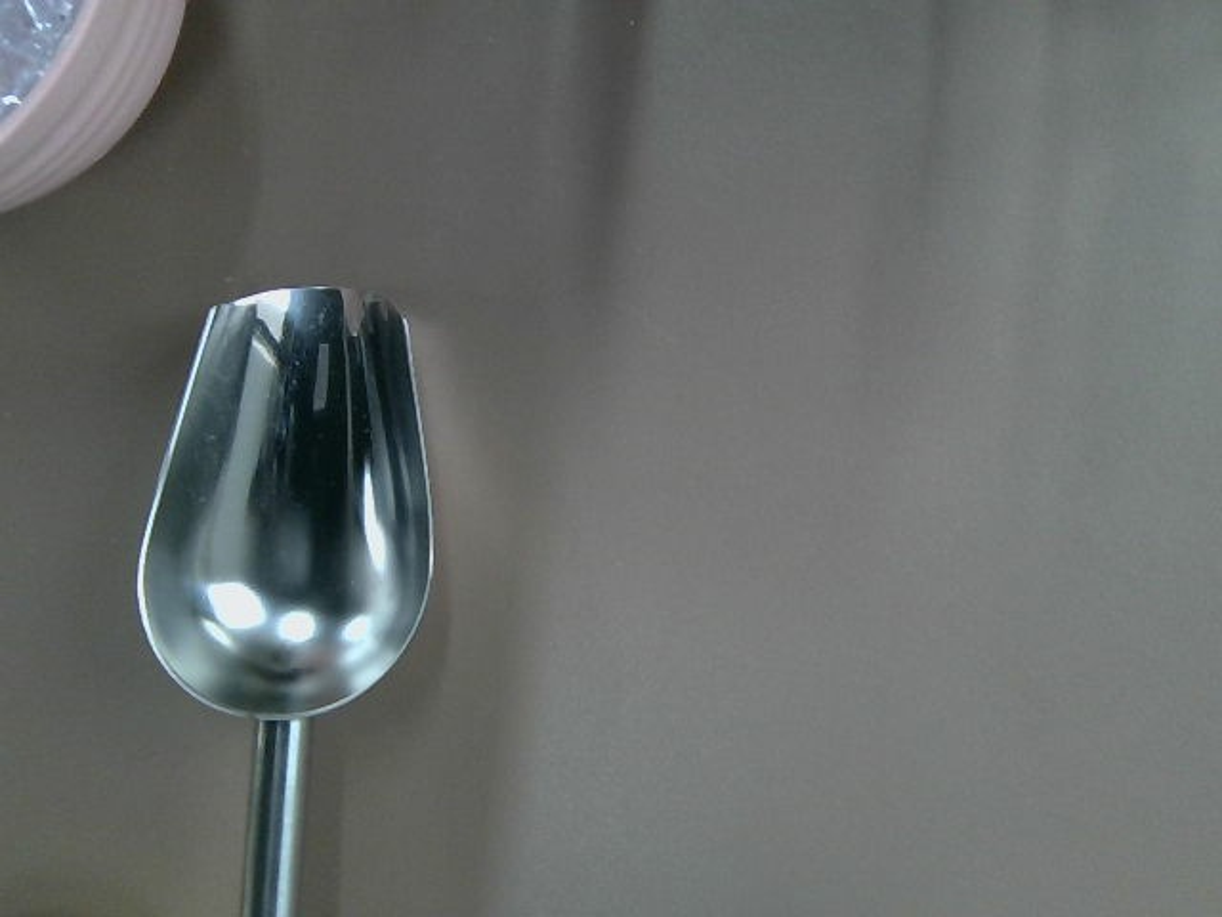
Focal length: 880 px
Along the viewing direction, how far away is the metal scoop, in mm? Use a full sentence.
The range from the camera to the metal scoop is 290 millimeters.
